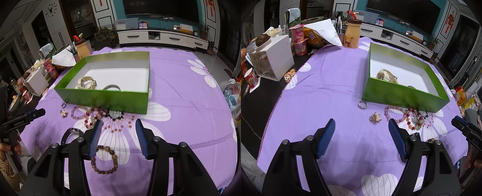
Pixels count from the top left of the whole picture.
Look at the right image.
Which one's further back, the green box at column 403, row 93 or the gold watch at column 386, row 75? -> the gold watch
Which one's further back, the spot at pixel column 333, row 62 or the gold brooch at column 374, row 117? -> the spot at pixel column 333, row 62
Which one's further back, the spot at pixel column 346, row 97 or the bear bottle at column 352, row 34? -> the bear bottle at column 352, row 34
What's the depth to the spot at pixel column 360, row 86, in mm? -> 248 millimetres
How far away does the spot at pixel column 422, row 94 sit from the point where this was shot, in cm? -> 18.3 centimetres
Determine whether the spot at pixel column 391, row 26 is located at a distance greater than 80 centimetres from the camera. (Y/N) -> Y
